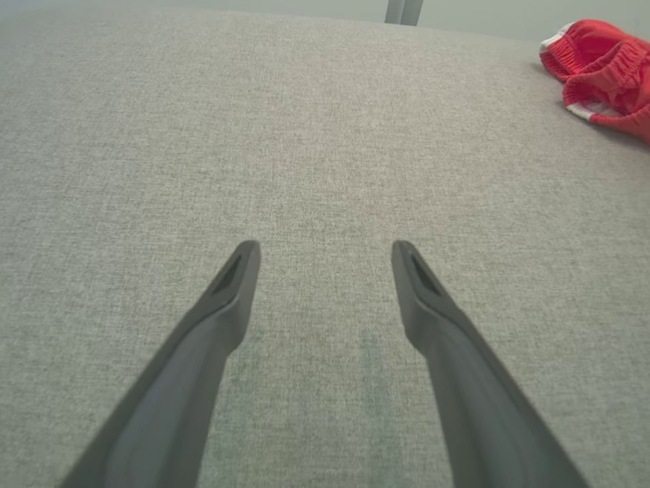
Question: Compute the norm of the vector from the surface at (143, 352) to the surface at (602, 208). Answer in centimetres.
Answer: 24.8

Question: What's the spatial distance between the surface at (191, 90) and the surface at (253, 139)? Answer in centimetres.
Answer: 7.0

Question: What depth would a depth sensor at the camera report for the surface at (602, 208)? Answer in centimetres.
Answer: 19.1

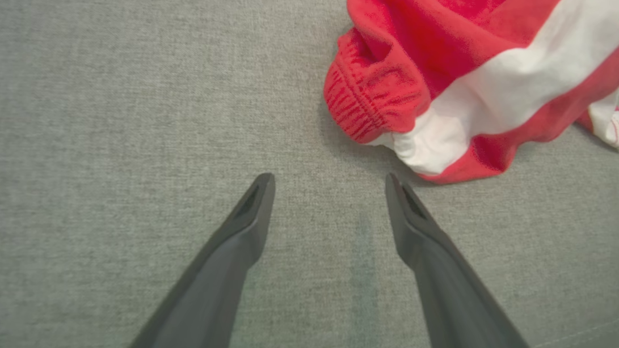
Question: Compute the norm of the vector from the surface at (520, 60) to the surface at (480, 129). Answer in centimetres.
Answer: 3.4

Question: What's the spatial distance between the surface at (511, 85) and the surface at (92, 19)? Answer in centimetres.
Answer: 19.4

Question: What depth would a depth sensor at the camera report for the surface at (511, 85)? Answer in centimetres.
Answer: 10.6

